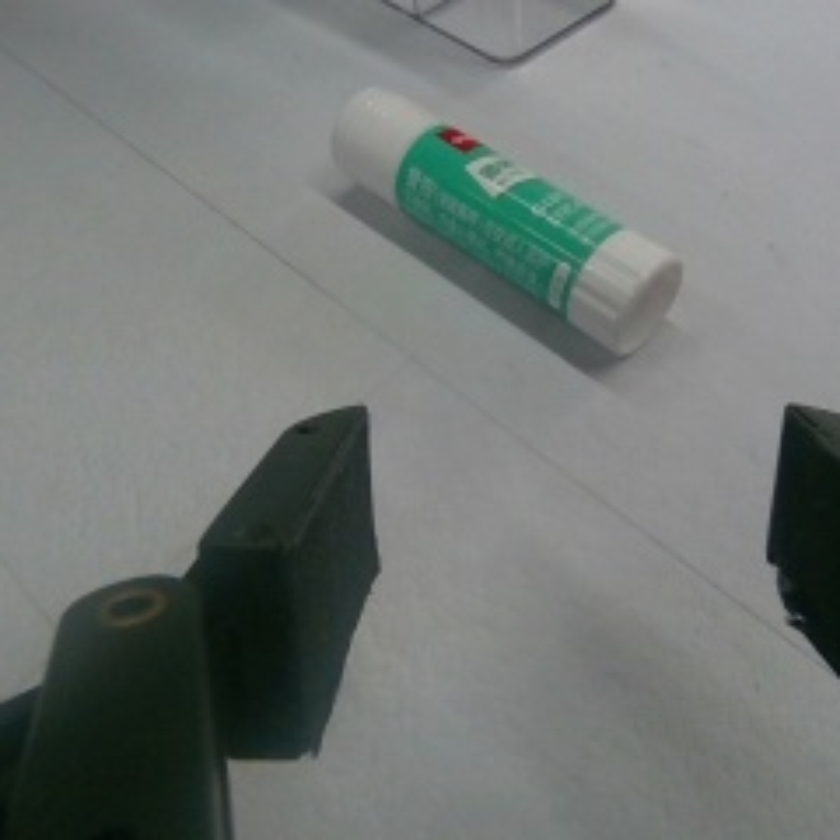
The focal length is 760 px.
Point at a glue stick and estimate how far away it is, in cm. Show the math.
Location: (502, 215)
Opposite edges: (473, 258), (531, 171)
Size in the image = sqrt((531 - 473)**2 + (258 - 171)**2) = 105 px
Actual size ~ 2.4 cm
Distance = focal length * actual size / size in the image = 760 * 2.4 / 105 = 17.4 cm
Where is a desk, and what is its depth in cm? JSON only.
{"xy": [29, 316], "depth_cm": 19.2}
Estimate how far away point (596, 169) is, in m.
0.217
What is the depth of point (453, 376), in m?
0.179
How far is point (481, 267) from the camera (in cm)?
19.7
